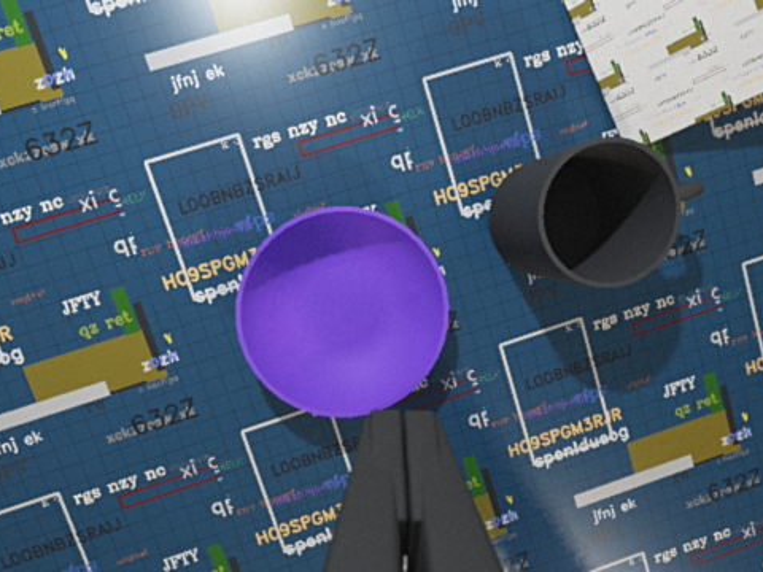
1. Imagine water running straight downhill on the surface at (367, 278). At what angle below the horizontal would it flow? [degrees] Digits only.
0
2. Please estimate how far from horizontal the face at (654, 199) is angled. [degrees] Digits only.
90
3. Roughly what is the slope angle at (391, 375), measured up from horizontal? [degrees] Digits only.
52
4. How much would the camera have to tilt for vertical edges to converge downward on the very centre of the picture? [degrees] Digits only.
9
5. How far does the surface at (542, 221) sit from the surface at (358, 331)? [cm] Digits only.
14.9
